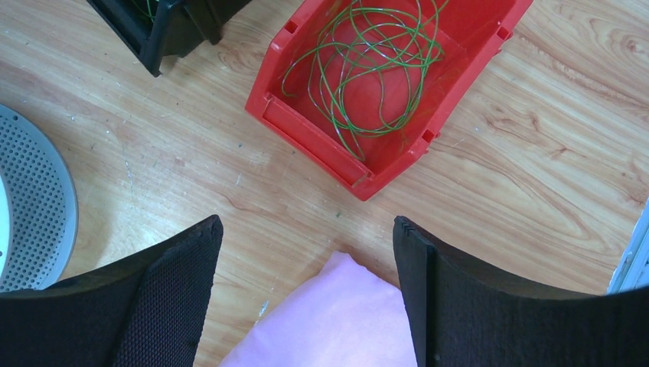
Suppose the gripper slides to the right. Is it moving away from the grey perforated spool near (34, 172)?
(1) Yes (2) No
Answer: (1) Yes
Which way, left or right, should the pink cloth near (337, 325) be dragged across the image to reach the grey perforated spool near (34, 172)?
(1) left (2) right
Answer: (1) left
Vertical direction only, in the image: which way is the grey perforated spool near (34, 172) from the pink cloth near (337, 325), up or down?
(1) up (2) down
Answer: (1) up
Hey, if I nudge the gripper 0.14 m forward, are the fingertips going to end up short of the grey perforated spool near (34, 172)?
(1) No (2) Yes
Answer: (1) No
